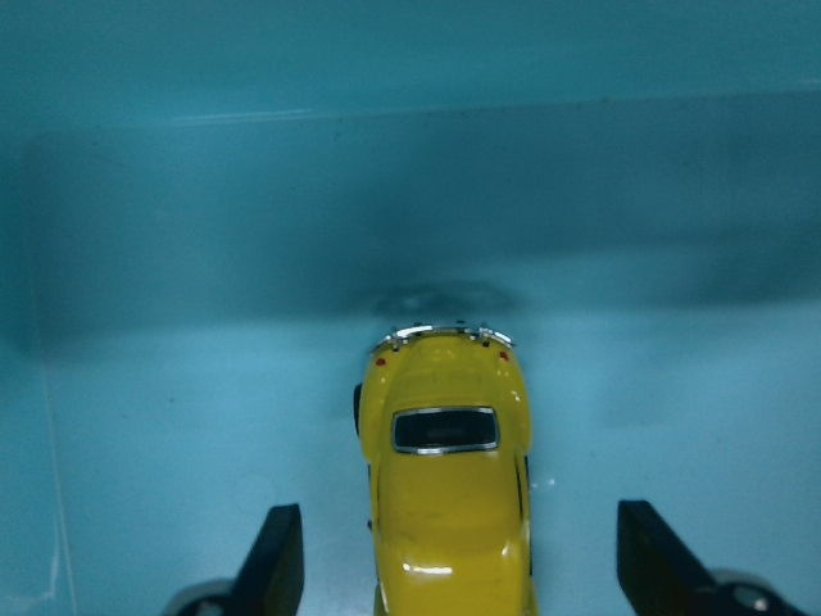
What left-right shift would put the TCP in line with the yellow beetle car located at <440, 401>? (Unit: cm) Tell me briefly.
Around 0.5 centimetres left.
in my own camera frame should I move up or down so I'm pointing straight at the yellow beetle car located at <440, 401>
Answer in a sentence.
It has to go up to point at the yellow beetle car located at <440, 401>.
Distance of the yellow beetle car located at <440, 401> from the lens? (Unit: cm) Tell me briefly.
Close to 14.5 centimetres.
